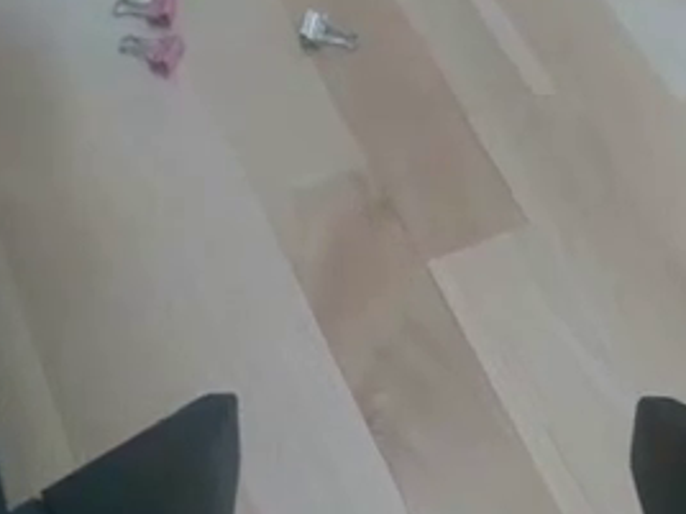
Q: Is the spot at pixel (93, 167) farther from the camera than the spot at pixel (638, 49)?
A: no
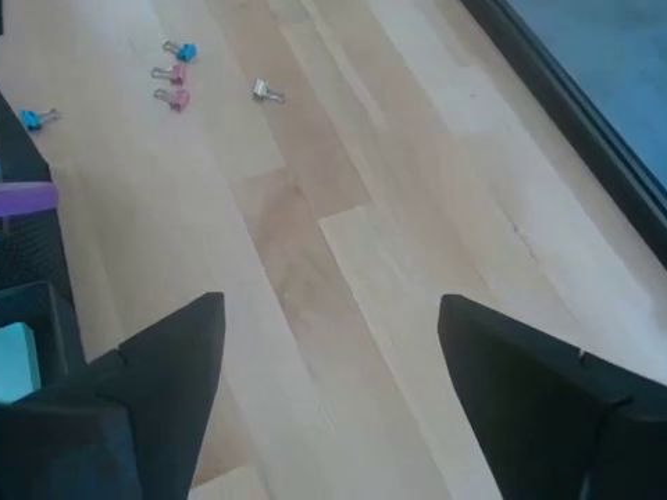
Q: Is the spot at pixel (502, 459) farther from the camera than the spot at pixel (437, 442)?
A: no
